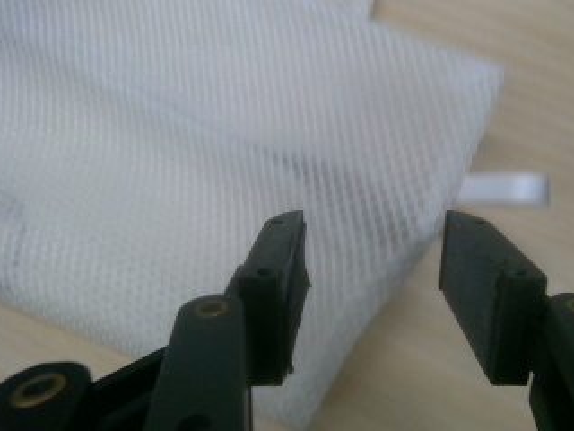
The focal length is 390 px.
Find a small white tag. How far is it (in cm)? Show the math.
Pixel: (504, 189)
Endpoints: (503, 173), (503, 203)
Size in the image = 203 - 173 = 30 px
Actual size: about 1.3 cm
Depth = focal length * actual size / size in the image = 390 * 1.3 / 30 = 16.9 cm
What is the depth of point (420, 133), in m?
0.161
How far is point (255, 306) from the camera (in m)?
0.072
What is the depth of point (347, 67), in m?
0.171
